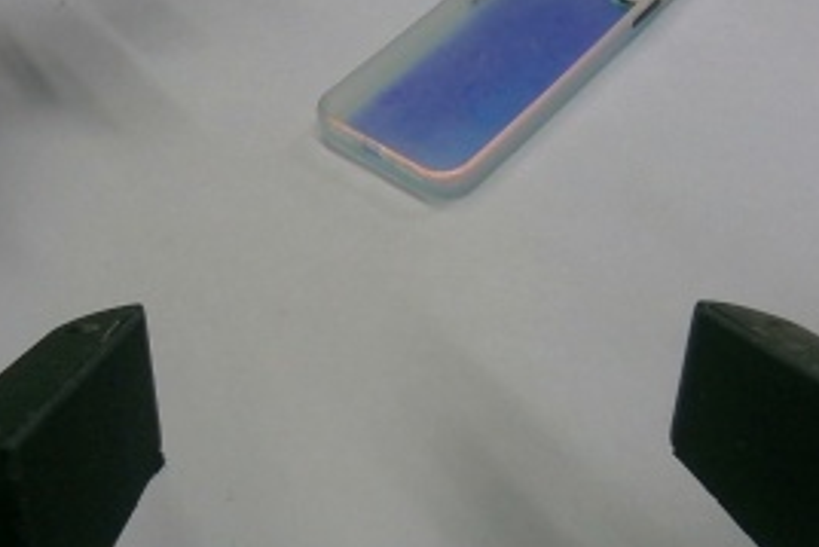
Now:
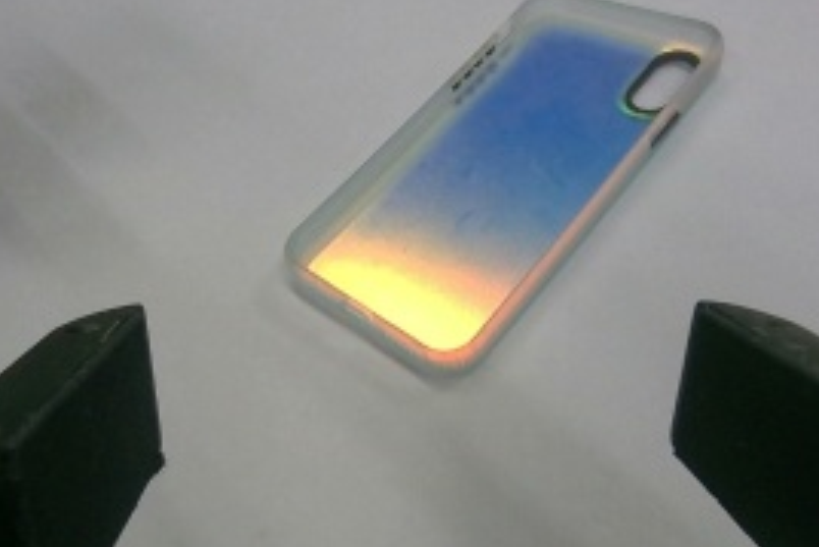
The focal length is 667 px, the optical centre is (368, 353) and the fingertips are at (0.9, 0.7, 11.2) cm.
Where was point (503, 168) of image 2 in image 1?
[507, 49]
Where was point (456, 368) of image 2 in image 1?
[453, 191]
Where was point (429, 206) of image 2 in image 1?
[441, 79]
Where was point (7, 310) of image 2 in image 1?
[82, 168]
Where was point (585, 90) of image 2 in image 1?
out of view
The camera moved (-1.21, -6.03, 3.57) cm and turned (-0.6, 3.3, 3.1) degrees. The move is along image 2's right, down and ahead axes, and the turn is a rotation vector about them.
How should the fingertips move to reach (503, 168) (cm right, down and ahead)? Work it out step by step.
Match in image 1: (507, 49)
Lens distortion: small
With the camera's turn undone = (507, 49) rotated by (0.6, -3.3, -3.1) degrees = (451, 37)
Shift in y = 37 - 168 = -131 px
Pixels from centre = 37 - 353 = -316 px
Depth = (focal length * move down - pixels from centre * move ahead) / shift = (667 * (-6.03) - (-316) * 3.57) / (-131) = (-4022.01 - (-1128.12)) / (-131) = -2893.89 / (-131) = 22.1 cm
Right of the camera = (x - centre x) * depth / focal length = (503 - 368) * 22.1 / 667 = 4.5 cm
Down from the camera = (y - centre y) * depth / focal length = (168 - 353) * 22.1 / 667 = -6.1 cm
From the fingertips = (right, down, depth) - fingertips = (4.5, -6.1, 22.1) - (0.9, 0.7, 11.2) = (3.6, -6.8, 10.9) cm
Between the fingers? no
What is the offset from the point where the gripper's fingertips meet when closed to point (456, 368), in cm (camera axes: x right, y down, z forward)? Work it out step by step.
Match in image 1: (453, 191)
Lens distortion: small
With the camera's turn undone = (453, 191) rotated by (0.6, -3.3, -3.1) degrees = (405, 181)
Shift in y = 181 - 368 = -187 px
Pixels from centre = 181 - 353 = -172 px
Depth = (focal length * move down - pixels from centre * move ahead) / shift = (667 * (-6.03) - (-172) * 3.57) / (-187) = (-4022.01 - (-614.04)) / (-187) = -3407.97 / (-187) = 18.2 cm
Right of the camera = (x - centre x) * depth / focal length = (456 - 368) * 18.2 / 667 = 2.4 cm
Down from the camera = (y - centre y) * depth / focal length = (368 - 353) * 18.2 / 667 = 0.4 cm
From the fingertips = (right, down, depth) - fingertips = (2.4, 0.4, 18.2) - (0.9, 0.7, 11.2) = (1.5, -0.3, 7.0) cm
Between the fingers? no
